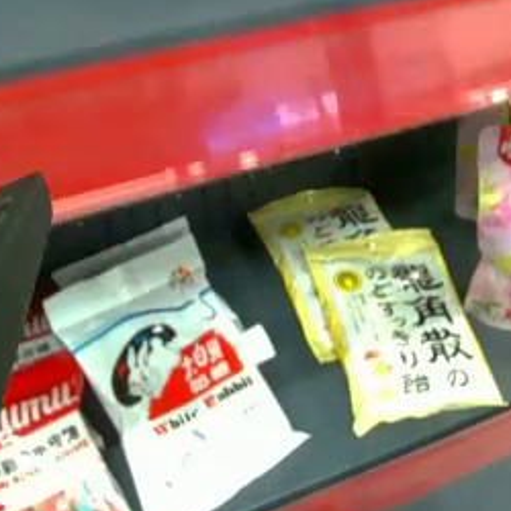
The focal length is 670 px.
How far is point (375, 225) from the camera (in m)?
0.676
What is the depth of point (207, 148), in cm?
20.4
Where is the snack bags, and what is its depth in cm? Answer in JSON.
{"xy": [399, 321], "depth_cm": 59.1}
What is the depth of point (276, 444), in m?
0.530
